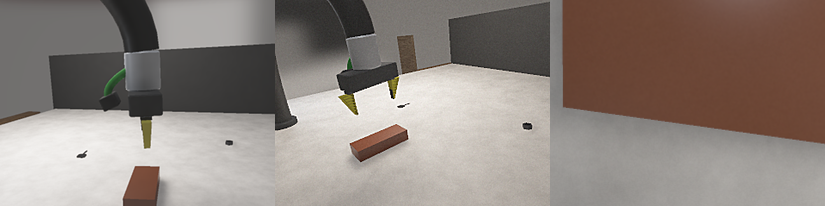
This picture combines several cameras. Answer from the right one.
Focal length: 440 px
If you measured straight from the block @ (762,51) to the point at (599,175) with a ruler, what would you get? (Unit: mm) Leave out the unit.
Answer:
103
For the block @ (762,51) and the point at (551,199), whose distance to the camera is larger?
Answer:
point at (551,199)
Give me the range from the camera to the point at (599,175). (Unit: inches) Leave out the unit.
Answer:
8.2
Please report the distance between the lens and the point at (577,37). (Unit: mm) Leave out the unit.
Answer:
153
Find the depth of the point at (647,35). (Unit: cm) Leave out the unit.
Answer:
15.0
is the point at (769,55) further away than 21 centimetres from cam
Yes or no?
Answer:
no
